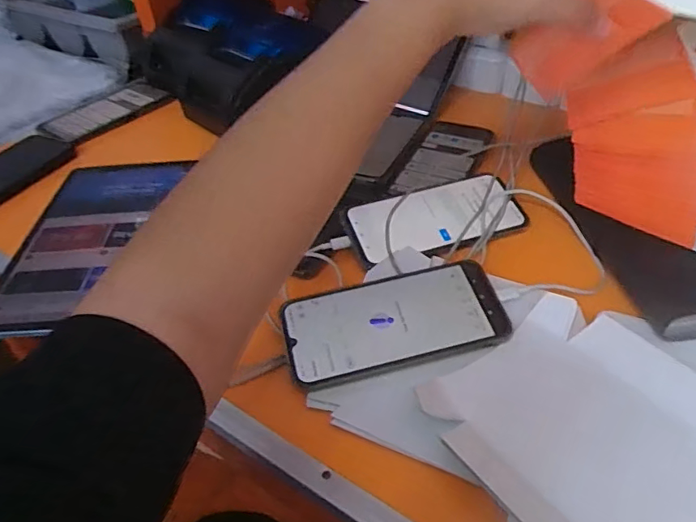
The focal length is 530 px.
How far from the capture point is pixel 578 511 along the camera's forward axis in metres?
0.310

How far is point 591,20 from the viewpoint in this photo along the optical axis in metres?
0.303

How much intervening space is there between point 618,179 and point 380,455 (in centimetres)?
29.7

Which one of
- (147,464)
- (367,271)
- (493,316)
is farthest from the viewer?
(367,271)

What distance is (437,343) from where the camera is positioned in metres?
0.390

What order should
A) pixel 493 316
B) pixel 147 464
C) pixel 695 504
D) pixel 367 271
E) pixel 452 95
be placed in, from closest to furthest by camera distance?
1. pixel 695 504
2. pixel 147 464
3. pixel 493 316
4. pixel 367 271
5. pixel 452 95

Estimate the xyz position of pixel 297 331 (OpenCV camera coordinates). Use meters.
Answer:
(-0.038, 0.053, 0.401)

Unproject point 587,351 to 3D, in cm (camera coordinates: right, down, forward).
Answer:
(17.6, 6.6, 38.2)

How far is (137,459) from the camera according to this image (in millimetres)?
361

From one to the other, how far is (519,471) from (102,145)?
1.859ft

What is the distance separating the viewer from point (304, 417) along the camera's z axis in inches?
14.31

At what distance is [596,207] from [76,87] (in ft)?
2.606

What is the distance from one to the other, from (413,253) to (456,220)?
0.061 meters

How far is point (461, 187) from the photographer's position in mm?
522

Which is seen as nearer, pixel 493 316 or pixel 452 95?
pixel 493 316

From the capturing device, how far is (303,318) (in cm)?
40.9

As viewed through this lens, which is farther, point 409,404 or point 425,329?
point 425,329

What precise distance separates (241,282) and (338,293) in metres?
0.165

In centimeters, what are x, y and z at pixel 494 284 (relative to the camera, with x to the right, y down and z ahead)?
(11.8, 1.9, 42.0)

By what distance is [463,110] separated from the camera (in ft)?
2.177

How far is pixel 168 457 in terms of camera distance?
14.79 inches

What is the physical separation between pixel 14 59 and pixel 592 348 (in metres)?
0.807

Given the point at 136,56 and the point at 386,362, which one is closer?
the point at 386,362
